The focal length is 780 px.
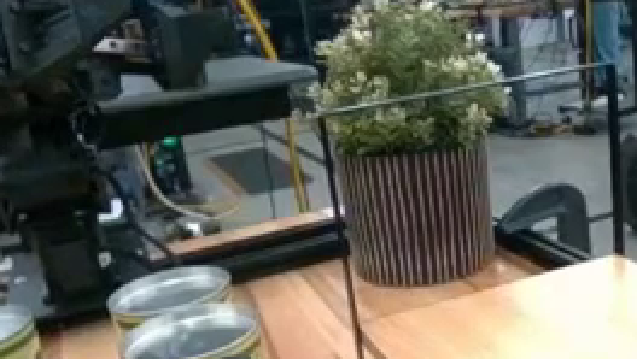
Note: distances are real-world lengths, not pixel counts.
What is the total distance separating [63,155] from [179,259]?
16.6 centimetres

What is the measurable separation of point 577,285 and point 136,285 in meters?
0.275

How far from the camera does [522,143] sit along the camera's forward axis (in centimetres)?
408.2

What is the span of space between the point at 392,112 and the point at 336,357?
193 mm

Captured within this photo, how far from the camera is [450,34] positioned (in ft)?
2.065

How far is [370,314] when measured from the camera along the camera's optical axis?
62.1 cm

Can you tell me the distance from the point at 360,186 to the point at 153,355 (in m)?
0.312

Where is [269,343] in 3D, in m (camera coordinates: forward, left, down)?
(0.603, 0.035, 0.126)

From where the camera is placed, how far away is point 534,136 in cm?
419.4

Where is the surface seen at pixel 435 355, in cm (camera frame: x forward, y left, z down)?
(43.5, -6.7, 10.1)

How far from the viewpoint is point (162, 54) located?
59.6 cm

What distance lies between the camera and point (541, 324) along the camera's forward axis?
452mm

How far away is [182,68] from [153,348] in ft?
0.860

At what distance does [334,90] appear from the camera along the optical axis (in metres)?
0.639

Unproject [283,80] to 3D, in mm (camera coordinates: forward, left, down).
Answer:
(1087, 41, -131)

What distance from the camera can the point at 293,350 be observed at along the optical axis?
22.85 inches

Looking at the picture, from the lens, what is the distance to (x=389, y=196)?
2.118ft
